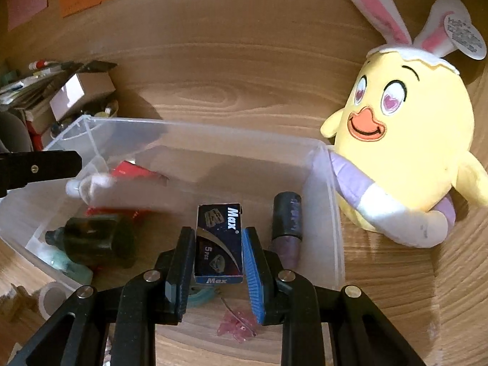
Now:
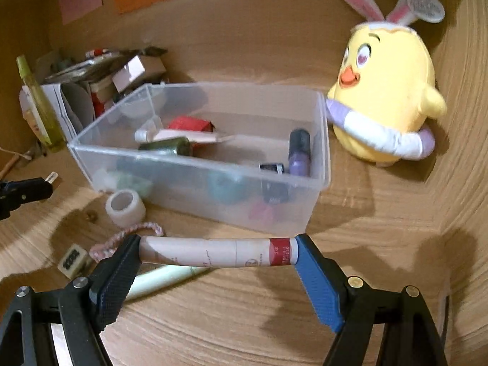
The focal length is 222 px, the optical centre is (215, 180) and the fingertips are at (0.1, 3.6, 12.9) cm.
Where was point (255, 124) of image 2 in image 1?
[225, 176]
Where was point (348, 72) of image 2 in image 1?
[364, 115]
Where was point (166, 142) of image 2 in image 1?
[99, 230]
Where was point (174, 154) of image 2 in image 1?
[108, 249]
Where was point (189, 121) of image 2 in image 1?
[137, 169]
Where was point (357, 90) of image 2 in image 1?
[377, 148]
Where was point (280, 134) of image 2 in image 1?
[259, 192]
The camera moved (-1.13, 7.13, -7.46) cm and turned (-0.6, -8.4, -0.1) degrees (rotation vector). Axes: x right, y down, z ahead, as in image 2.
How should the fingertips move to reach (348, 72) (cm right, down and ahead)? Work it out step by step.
In image 1: (364, 115)
Lens distortion: too large to triangulate
Depth ≈ 19.9 cm
Right of the camera ≈ 15.2 cm
Down from the camera ≈ -12.4 cm
Offset = (right, down, depth) − fingertips = (15.2, -12.4, 19.9) − (0.1, 3.6, 12.9) = (15.1, -16.0, 7.0) cm
If I closed now, would that point be between the fingertips? no
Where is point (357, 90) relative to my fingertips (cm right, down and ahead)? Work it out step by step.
In image 1: (377, 148)
Lens distortion: large, but it mostly cancels out here
Without the rotation = (377, 148) rotated by (0.6, 8.4, 0.1) degrees = (434, 142)
Disparity in x = 434 − 357 = 77 px
Pixels from centre = 434 − 215 = 219 px
Depth = (focal length × move right − pixels from centre × move ahead) / disparity = (222 × (-1.13) − 219 × (-7.46)) / 77 = (-250.86 − (-1633.74)) / 77 = 1382.88 / 77 = 18.0 cm
Right of the camera ≈ 14.6 cm
Down from the camera ≈ -9.3 cm
Offset = (right, down, depth) − fingertips = (14.6, -9.3, 18.0) − (0.1, 3.6, 12.9) = (14.5, -12.9, 5.1) cm
If I closed now, would that point be between the fingertips? no
